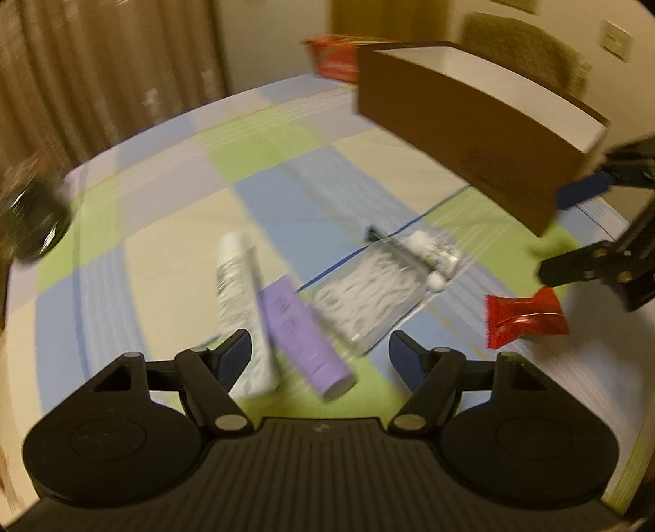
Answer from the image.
(1) Where along the depth axis is the spot at pixel (344, 438), counting from the camera? In centimetres, please. Use a full sentence.
Solution: The scene depth at the spot at pixel (344, 438) is 5.6 centimetres.
(2) Where along the depth axis is the spot at pixel (543, 343), counting from the camera? In centimetres, please. Use a full sentence.
Solution: The scene depth at the spot at pixel (543, 343) is 20.7 centimetres.
(3) Where along the depth axis is the spot at pixel (379, 135), counting from the camera? In centimetres, please. Use a full sentence.
Solution: The scene depth at the spot at pixel (379, 135) is 41.0 centimetres.
(4) Where along the depth axis is the spot at pixel (134, 375), counting from the camera? In centimetres, please. Use a full sentence.
Solution: The scene depth at the spot at pixel (134, 375) is 7.2 centimetres.
(5) Where along the depth axis is the spot at pixel (228, 299), counting from the camera? In centimetres, please. Use a full sentence.
Solution: The scene depth at the spot at pixel (228, 299) is 22.9 centimetres.
(6) Where along the depth axis is the spot at pixel (461, 17), counting from the camera? In centimetres, please. Use a full sentence.
Solution: The scene depth at the spot at pixel (461, 17) is 68.2 centimetres.
